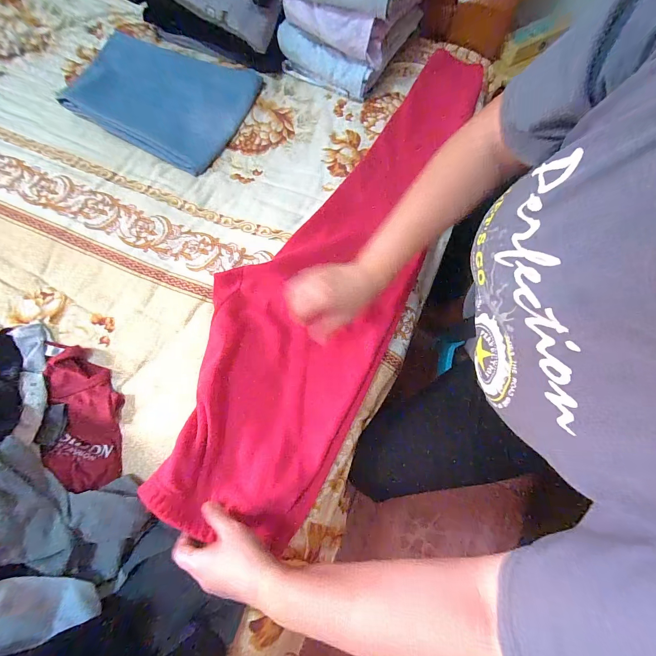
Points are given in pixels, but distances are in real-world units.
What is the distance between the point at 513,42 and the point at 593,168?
2.626 ft

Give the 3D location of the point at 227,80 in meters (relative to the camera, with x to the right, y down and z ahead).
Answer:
(-0.214, -0.522, 0.661)

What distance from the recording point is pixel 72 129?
2.013ft

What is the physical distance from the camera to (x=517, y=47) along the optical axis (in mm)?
726

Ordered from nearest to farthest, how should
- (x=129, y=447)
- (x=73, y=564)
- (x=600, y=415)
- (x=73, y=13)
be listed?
(x=600, y=415) → (x=73, y=564) → (x=129, y=447) → (x=73, y=13)

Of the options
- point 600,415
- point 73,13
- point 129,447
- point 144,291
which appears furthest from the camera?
point 73,13

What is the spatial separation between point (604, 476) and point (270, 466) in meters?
0.331

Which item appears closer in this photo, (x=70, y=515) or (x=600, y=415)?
(x=600, y=415)

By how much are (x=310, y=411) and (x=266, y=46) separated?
2.404 feet

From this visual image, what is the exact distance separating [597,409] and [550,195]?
15.8 centimetres

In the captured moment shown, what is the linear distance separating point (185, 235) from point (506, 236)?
497 millimetres

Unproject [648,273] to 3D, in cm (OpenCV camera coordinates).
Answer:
(19.2, -3.3, 18.7)

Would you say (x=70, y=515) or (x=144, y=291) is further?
(x=144, y=291)

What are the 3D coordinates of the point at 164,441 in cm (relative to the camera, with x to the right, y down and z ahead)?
(-22.9, 15.9, 43.8)

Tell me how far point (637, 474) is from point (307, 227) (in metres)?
0.469

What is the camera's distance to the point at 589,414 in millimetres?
216

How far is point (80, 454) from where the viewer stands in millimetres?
418

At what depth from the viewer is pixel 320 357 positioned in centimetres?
47.3

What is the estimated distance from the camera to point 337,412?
1.488ft

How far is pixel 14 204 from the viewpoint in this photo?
0.547 metres

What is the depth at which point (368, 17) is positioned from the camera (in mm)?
534

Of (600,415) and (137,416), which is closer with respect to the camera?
(600,415)

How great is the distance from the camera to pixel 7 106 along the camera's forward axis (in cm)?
62.7
